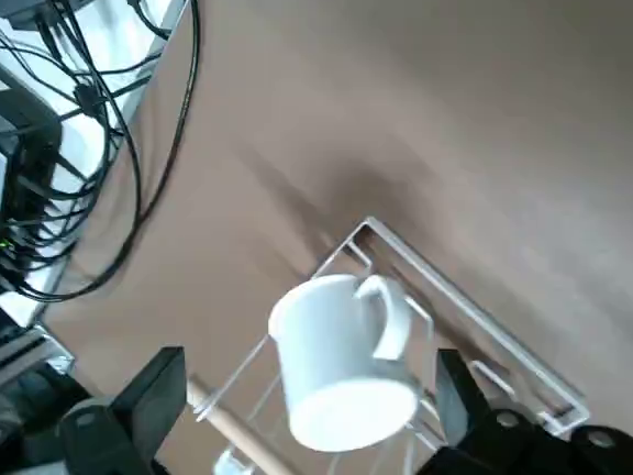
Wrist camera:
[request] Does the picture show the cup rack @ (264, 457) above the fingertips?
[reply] no
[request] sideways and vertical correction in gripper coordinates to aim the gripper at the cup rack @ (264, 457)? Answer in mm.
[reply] 29 to the left / 79 down
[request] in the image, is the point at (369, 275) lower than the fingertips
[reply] no
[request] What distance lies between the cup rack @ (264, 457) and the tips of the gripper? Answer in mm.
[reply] 98
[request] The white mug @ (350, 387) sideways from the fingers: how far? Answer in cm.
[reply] 1.4 to the right
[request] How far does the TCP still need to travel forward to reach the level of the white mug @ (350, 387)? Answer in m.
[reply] 0.031
